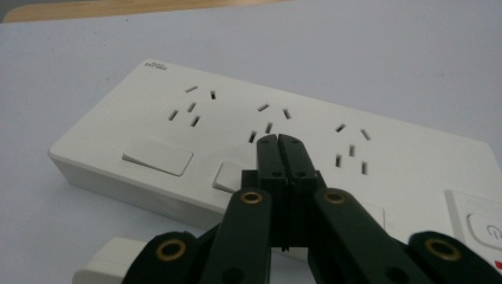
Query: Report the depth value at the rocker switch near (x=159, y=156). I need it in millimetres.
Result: 117 mm
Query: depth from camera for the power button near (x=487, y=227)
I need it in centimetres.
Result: 10.9 cm
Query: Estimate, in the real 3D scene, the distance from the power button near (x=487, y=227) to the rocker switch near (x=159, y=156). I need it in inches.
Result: 5.7 in
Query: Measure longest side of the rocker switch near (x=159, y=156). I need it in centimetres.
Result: 2.9 cm
